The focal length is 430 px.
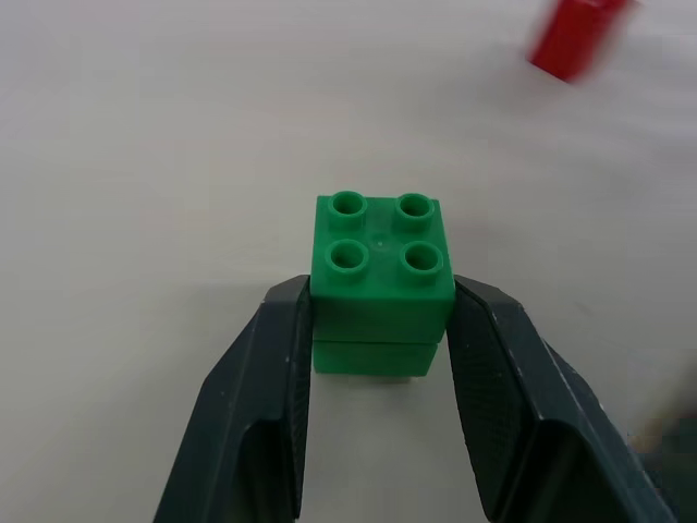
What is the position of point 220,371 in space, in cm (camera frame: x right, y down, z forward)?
(-2.0, 1.7, 6.6)

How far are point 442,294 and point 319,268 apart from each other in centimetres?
2.6

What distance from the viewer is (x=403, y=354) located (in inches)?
4.02

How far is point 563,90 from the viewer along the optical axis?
0.209 m

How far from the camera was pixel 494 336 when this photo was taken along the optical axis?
0.230 ft

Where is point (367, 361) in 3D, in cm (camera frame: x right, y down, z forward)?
(0.5, 2.3, 10.2)

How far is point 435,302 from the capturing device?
0.290 ft

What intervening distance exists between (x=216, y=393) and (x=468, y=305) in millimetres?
50

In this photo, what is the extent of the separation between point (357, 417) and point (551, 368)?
0.143 ft

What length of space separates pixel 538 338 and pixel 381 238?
1.59 inches

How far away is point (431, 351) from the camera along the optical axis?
0.340 feet

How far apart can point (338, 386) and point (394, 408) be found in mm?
14

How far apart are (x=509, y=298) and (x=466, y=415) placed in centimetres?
2.4

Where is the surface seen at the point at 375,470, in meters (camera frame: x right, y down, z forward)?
(0.005, 0.040, 0.082)

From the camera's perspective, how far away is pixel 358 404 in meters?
0.094

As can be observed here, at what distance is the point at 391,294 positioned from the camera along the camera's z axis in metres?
0.088

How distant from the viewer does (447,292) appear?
88 millimetres

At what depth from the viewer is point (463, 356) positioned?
86 mm
